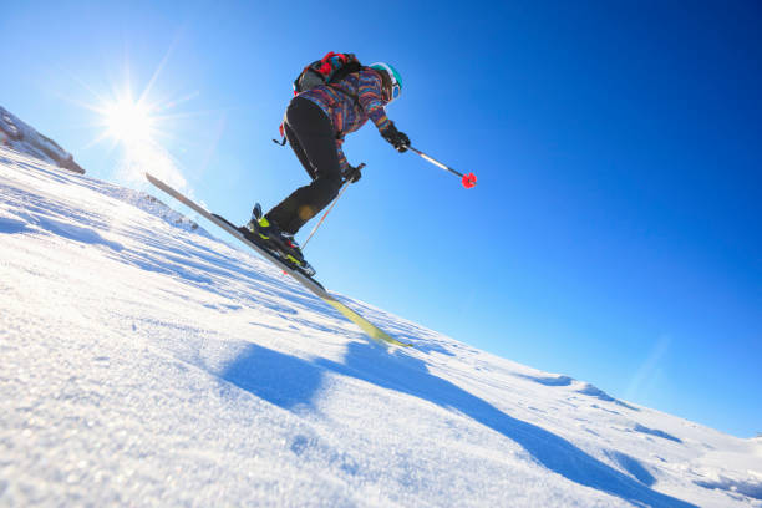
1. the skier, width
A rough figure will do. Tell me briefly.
I'd say 0.5 m.
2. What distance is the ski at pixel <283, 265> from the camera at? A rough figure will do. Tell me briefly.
Close to 2.0 m.
